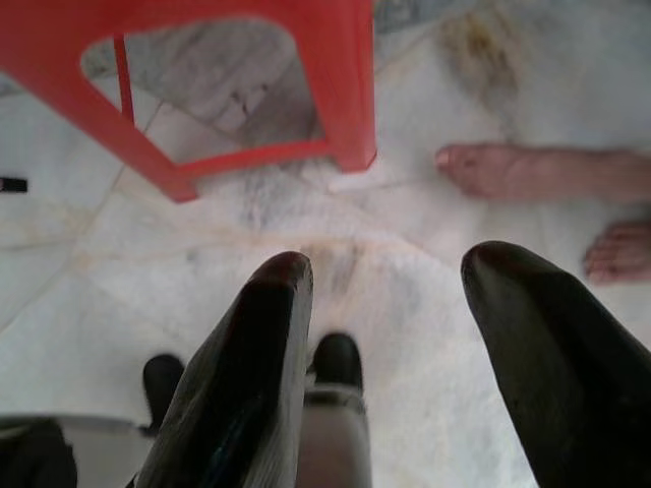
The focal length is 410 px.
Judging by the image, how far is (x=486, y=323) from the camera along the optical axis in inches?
3.63

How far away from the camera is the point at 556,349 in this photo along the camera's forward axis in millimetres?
64

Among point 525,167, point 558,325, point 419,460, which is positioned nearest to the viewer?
point 558,325

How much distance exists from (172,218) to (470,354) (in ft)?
1.68

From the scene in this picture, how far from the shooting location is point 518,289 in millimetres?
75

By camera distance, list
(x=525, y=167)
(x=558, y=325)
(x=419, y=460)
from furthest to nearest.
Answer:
(x=419, y=460) → (x=525, y=167) → (x=558, y=325)

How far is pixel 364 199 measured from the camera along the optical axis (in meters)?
0.65

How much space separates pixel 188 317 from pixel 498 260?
0.63 m

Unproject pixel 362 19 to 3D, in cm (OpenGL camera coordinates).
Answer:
(2.6, 16.7, -30.7)

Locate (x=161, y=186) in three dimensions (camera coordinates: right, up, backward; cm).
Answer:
(-23.1, 7.7, -57.0)

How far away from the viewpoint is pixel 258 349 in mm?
62

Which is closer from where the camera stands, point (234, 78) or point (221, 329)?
point (221, 329)

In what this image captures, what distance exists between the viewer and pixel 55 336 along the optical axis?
25.63 inches

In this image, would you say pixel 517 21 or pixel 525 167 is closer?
pixel 525 167

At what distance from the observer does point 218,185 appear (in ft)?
2.16

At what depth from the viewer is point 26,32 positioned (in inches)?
9.64

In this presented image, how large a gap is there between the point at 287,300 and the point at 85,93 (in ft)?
1.15

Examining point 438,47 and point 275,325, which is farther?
point 438,47

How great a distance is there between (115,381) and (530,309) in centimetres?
71.3

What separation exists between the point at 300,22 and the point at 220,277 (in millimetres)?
450

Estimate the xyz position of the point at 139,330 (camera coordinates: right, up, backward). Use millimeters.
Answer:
(-296, -141, -648)

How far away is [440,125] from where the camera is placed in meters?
0.65

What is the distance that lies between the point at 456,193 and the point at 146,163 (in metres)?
0.45
